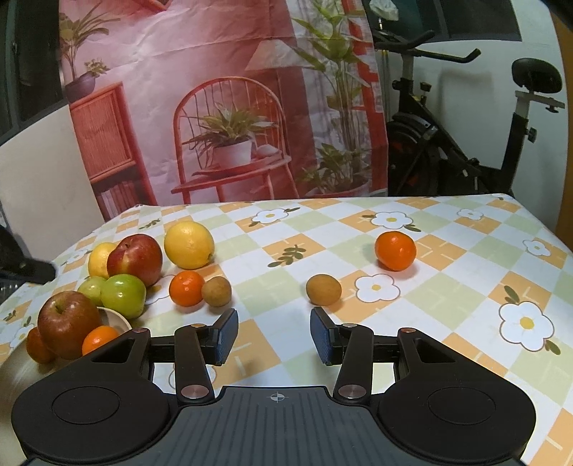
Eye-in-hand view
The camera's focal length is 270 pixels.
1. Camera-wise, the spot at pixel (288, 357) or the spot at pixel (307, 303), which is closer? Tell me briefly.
The spot at pixel (288, 357) is nearer.
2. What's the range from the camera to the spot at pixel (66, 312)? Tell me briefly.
About 6.7 in from the camera.
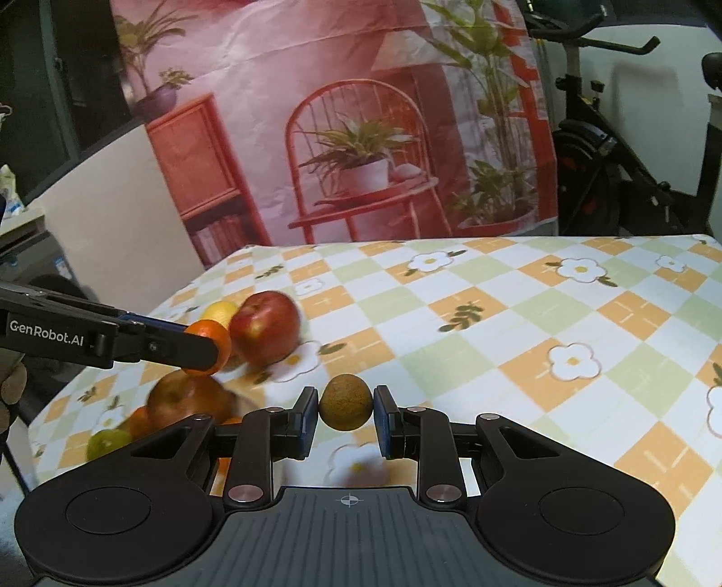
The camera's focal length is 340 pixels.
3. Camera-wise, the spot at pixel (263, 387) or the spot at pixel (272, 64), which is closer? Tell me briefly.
The spot at pixel (263, 387) is nearer.
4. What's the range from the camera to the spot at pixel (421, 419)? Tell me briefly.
About 3.8 in from the camera.
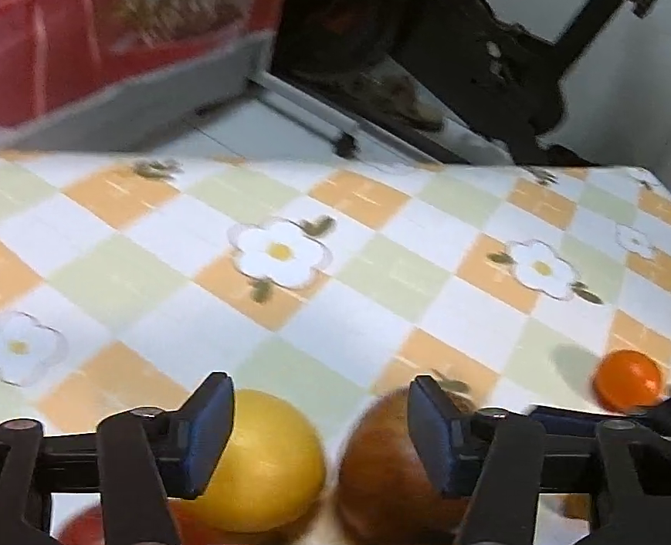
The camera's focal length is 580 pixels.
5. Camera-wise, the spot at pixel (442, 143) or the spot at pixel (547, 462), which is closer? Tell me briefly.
The spot at pixel (547, 462) is nearer.
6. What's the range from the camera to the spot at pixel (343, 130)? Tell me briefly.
About 51.2 in from the camera.
